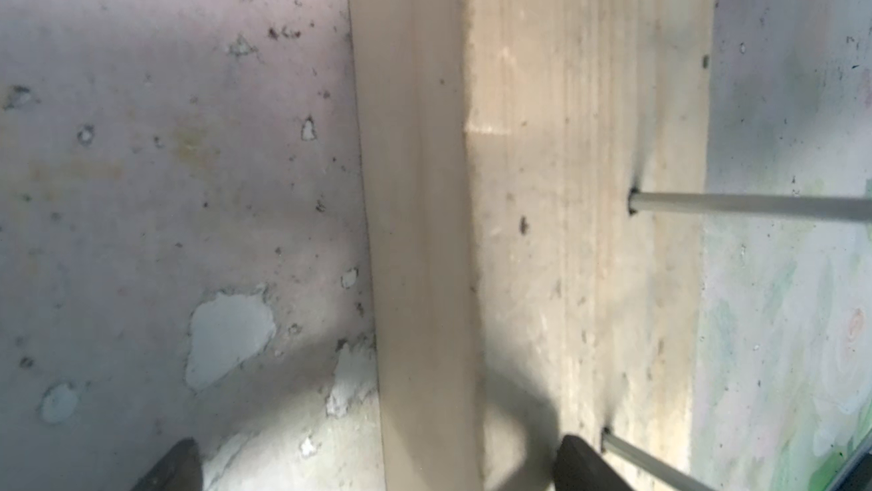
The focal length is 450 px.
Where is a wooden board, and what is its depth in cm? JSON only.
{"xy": [534, 56], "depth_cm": 8.2}
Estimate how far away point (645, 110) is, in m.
0.101
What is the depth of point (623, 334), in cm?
10.4
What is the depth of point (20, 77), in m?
0.077
